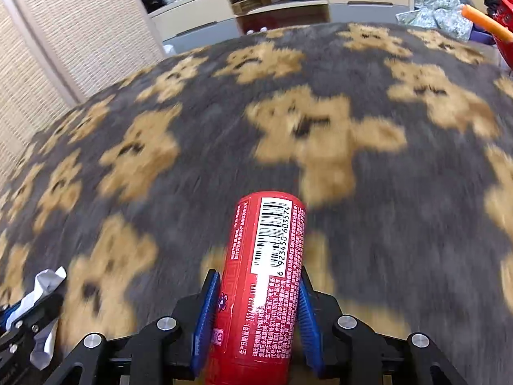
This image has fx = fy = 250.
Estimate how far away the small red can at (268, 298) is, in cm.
10.1
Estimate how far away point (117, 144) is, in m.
0.250
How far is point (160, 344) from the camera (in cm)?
6.5
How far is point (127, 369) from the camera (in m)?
0.062
